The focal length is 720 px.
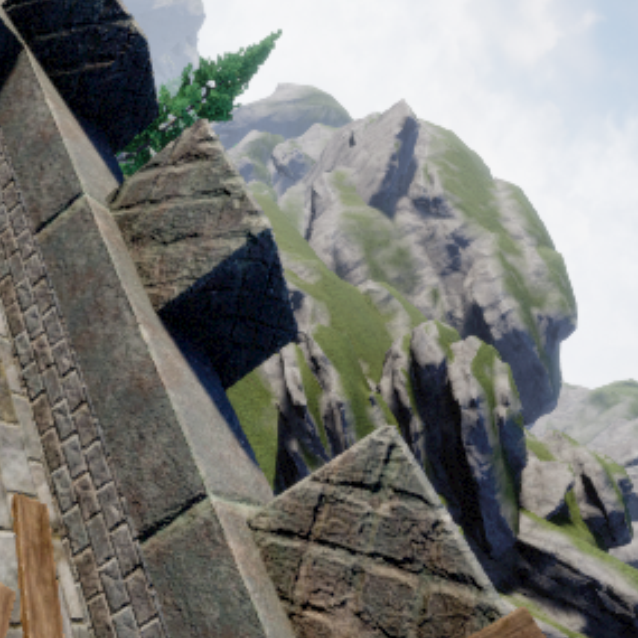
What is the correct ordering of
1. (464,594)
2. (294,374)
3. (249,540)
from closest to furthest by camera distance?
(464,594) < (249,540) < (294,374)

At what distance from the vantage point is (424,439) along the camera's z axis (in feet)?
194

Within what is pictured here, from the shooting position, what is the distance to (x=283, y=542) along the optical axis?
410 centimetres

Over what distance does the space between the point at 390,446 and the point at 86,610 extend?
6.66 feet

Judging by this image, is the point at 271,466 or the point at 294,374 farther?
the point at 294,374

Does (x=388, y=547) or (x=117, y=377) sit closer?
(x=388, y=547)

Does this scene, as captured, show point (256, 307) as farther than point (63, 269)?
Yes

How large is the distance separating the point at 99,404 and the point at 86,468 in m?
0.42

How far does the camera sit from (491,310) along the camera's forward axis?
80.1 m

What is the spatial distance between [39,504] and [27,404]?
2.93 feet

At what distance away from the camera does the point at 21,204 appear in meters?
5.72

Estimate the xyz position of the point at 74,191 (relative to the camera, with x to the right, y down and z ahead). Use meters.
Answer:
(-1.93, -1.00, 5.47)

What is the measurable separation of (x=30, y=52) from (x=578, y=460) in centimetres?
6685

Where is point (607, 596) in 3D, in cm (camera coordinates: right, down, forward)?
(2076, 2023, 5428)

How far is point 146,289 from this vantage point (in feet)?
17.1

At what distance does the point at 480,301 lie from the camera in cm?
8098

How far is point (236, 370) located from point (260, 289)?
1013 mm

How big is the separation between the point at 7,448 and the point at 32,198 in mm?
2234

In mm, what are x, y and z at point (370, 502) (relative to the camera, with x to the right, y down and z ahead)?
(265, 1006, 3971)

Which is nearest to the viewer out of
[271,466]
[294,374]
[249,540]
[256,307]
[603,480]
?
[249,540]

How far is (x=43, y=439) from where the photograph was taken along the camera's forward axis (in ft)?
15.5

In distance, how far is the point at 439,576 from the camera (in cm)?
369

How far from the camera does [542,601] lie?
56.3 m
